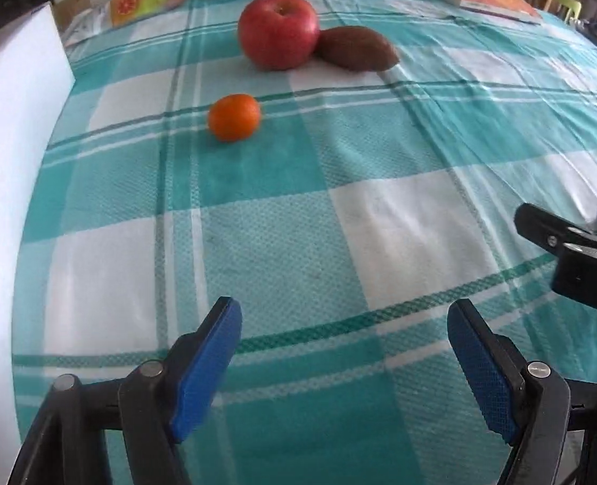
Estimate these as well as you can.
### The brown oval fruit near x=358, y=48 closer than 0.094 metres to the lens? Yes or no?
no

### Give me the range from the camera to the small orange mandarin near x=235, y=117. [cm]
18.8 centimetres

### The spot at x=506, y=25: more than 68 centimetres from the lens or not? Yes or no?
no

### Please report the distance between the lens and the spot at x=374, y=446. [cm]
11.5 centimetres

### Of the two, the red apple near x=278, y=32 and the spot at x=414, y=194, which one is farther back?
the red apple near x=278, y=32

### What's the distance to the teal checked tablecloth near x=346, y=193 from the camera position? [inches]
7.1 inches

